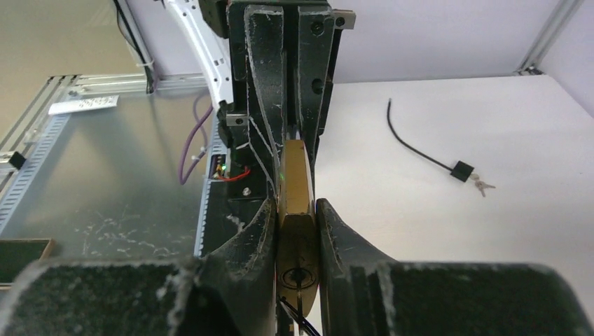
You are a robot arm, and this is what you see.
1. How far is it from the surface at (344,257) over to the surface at (437,166)?
57.9 cm.
2. How far is it from the surface at (470,307) over to the surface at (37,24)?
132.3 cm.
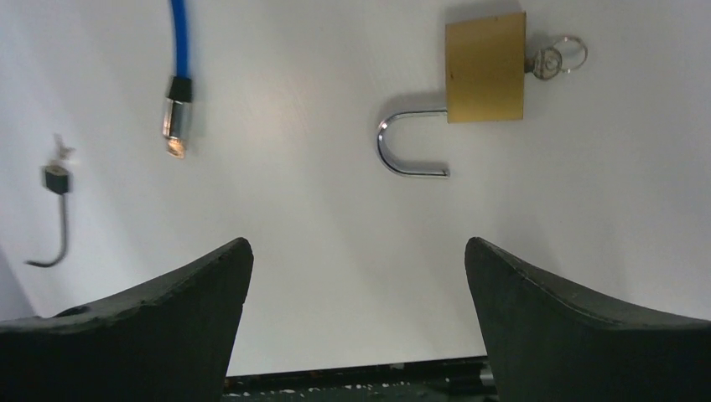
3. How far is it from the surface at (290,133) over to the surface at (122,260)?
35.2 cm.
4. How far is it from the surface at (115,45) over to the surface at (326,365)?
42.6 cm.
